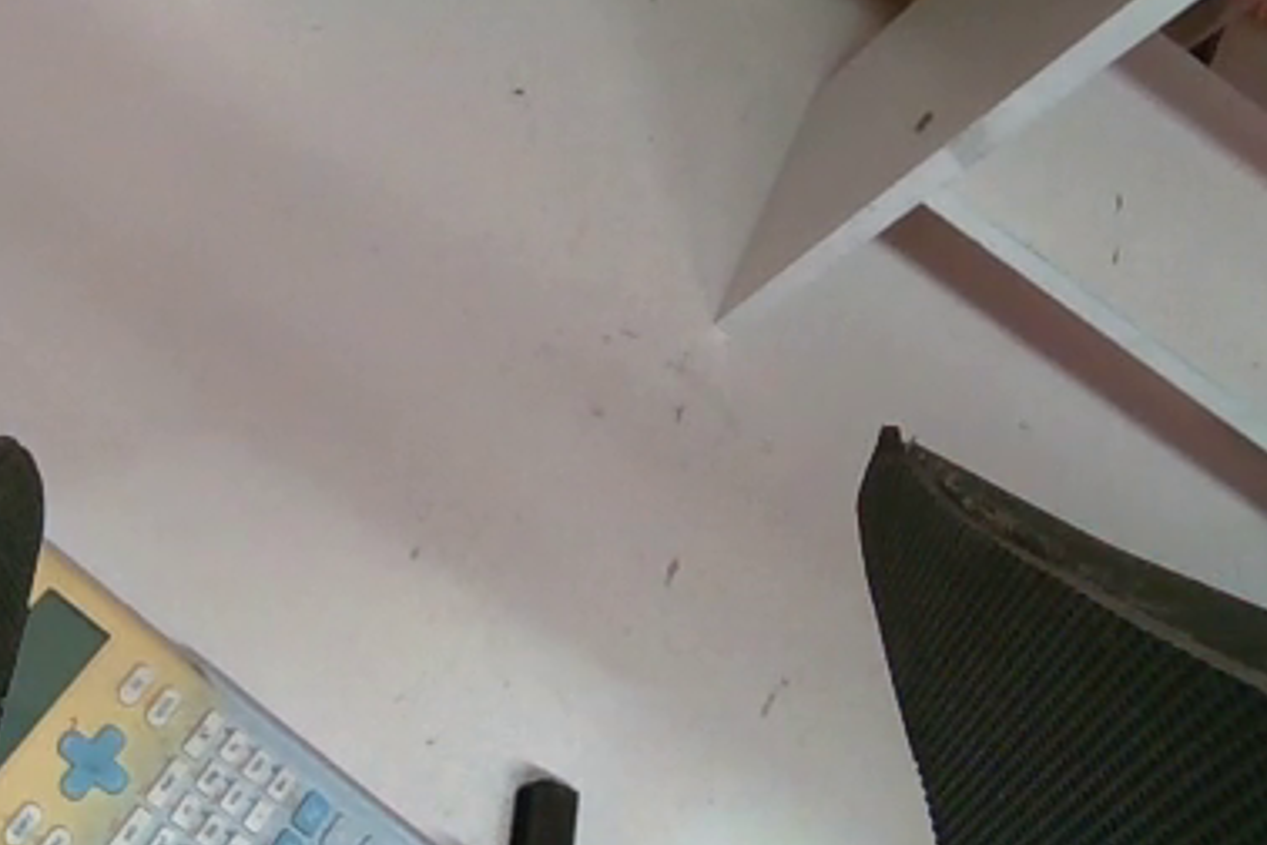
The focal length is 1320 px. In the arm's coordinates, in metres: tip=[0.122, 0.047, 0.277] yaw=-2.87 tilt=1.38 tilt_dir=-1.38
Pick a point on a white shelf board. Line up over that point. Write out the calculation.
White shelf board: pixel (1158, 206)
Spot straight below the gripper: (111, 781)
Error right in the image ≈ 0.325 m
Error up in the image ≈ 0.193 m
Image right, in the arm's axes = (cos(yaw), sin(yaw)) = (cos(-2.87), sin(-2.87)) = (-0.963, -0.268)
Image up, in the arm's axes = (-sin(yaw), cos(yaw)) = (0.268, -0.963)
Move = error right × image right + error up × image up = 0.325 × (-0.963, -0.268) + 0.193 × (0.268, -0.963) = (-0.261, -0.273) m
Goal = tip + move = (0.122, 0.047) + (-0.261, -0.273) = (-0.139, -0.226) m
Distance to move = √((-0.261)² + (-0.273)²) = 0.378 m
Lined up to begin with (within 0.02 m)? 0.378 ≥ 0.02, so no
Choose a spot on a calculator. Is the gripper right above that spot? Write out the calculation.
Calculator: pixel (162, 826)
Spot straight below the gripper: (111, 781)
Error right in the image ≈ 0.015 m
Error up in the image ≈ -0.012 m
Image right, in the arm's axes = (cos(yaw), sin(yaw)) = (cos(-2.87), sin(-2.87)) = (-0.963, -0.268)
Image up, in the arm's axes = (-sin(yaw), cos(yaw)) = (0.268, -0.963)
Move = error right × image right + error up × image up = 0.015 × (-0.963, -0.268) + (-0.012) × (0.268, -0.963) = (-0.018, 0.008) m
Goal = tip + move = (0.122, 0.047) + (-0.018, 0.008) = (0.104, 0.055) m
Distance to move = √((-0.018)² + 0.008²) = 0.01970 m
Lined up (within 0.02 m)? 0.01970 < 0.02, so yes
